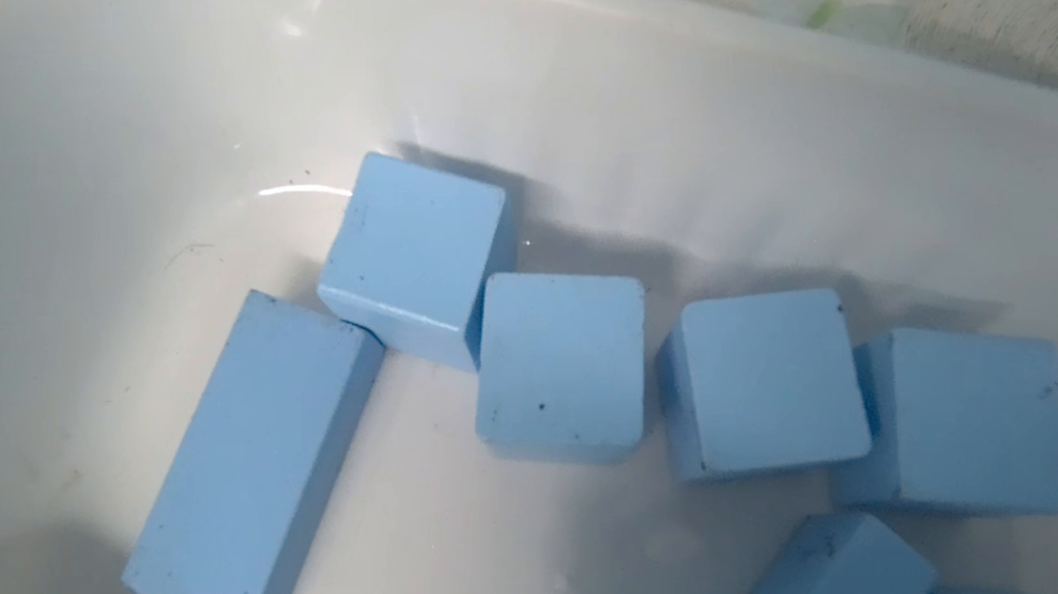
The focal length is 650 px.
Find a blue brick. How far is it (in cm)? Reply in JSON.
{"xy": [225, 540], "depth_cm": 12.5}
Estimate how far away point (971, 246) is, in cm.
11.9
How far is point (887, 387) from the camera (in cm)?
12.1
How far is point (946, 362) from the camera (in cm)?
12.0
